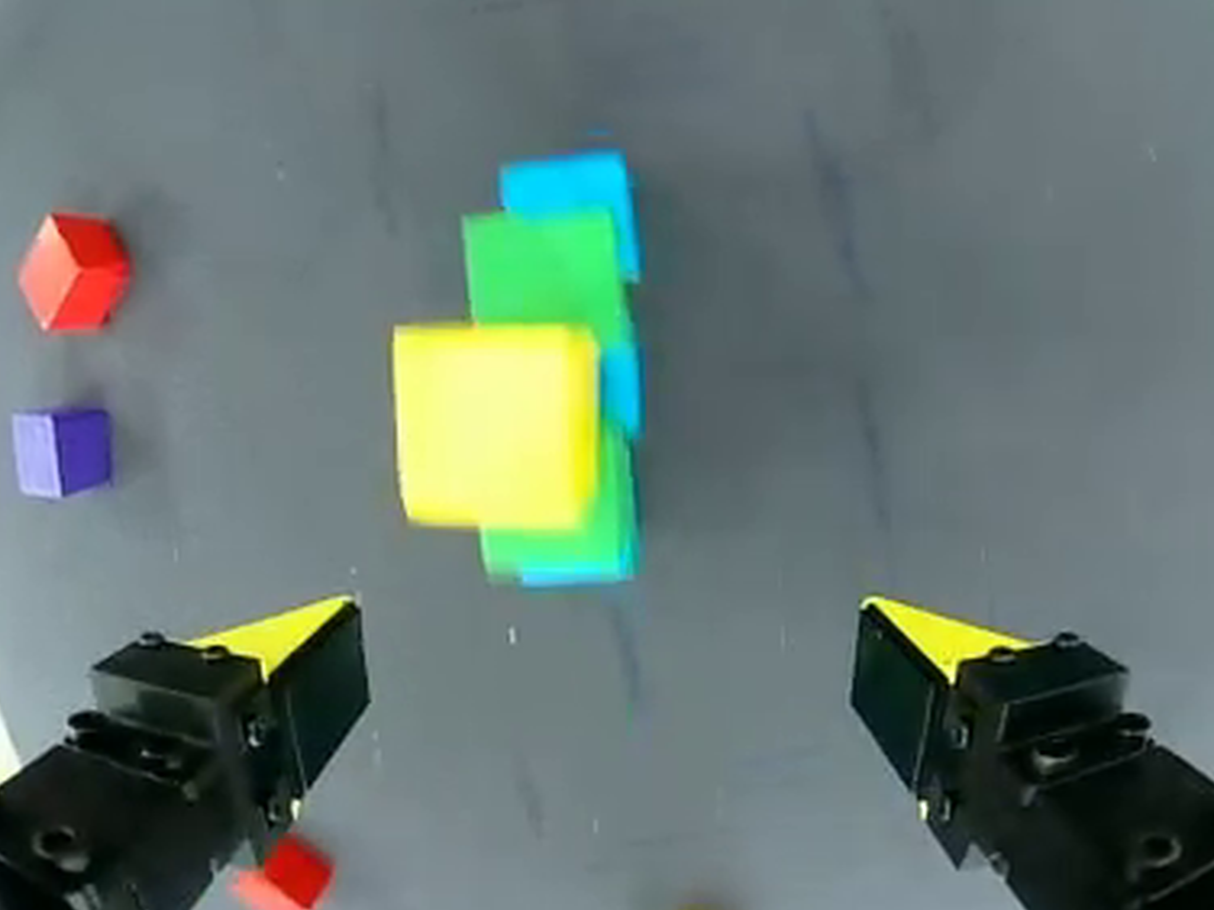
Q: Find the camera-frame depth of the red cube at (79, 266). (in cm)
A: It's roughly 17.2 centimeters from the lens.
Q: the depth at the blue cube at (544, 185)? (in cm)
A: Close to 16.1 centimeters.
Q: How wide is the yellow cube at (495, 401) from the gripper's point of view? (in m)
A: roughly 0.033 meters
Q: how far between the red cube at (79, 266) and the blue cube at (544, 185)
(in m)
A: ~0.166 meters
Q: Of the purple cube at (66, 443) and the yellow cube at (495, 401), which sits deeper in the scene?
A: My answer is the purple cube.
